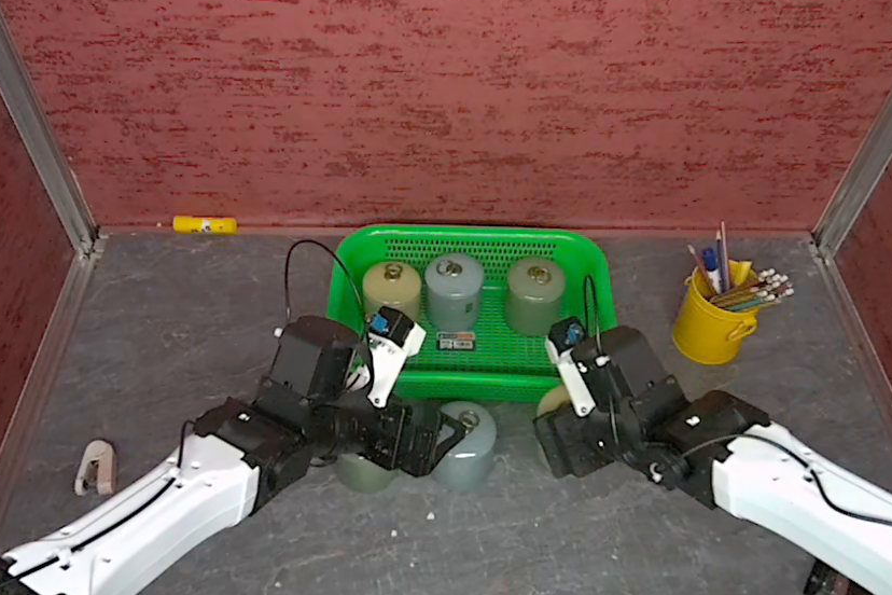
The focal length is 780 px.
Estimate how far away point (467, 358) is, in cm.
108.4
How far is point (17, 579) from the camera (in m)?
0.448
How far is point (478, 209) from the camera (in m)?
1.246
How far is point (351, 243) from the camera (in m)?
1.089
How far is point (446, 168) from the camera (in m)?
1.174
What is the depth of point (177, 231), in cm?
124.5
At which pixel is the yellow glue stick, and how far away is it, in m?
(210, 224), 1.243 m
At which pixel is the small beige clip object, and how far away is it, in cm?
(97, 458), 96.0 cm
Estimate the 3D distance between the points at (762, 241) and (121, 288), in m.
0.992
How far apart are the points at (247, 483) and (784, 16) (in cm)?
86.6
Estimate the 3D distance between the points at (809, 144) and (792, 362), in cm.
32.4
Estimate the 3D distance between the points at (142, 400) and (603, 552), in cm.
62.0
